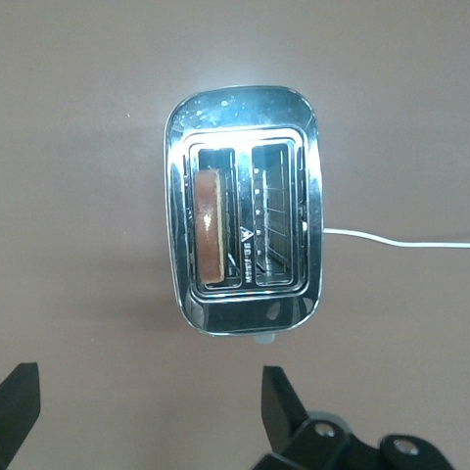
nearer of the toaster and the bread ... The bread
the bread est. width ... 23 millimetres
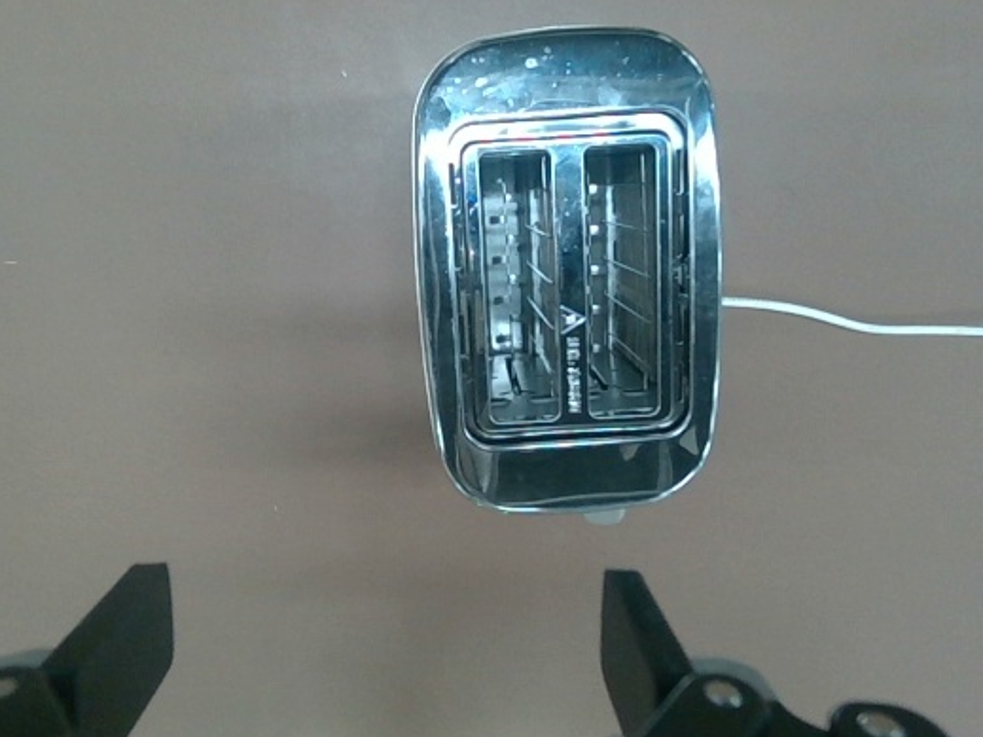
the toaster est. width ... 155 millimetres
